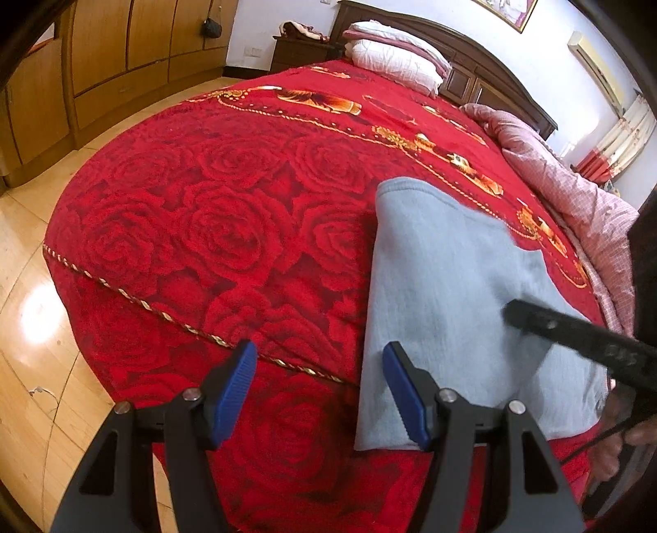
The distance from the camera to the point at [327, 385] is 130 mm.
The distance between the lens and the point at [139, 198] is 150 mm.
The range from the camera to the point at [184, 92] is 1321 mm.
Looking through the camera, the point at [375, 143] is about 296 mm away.
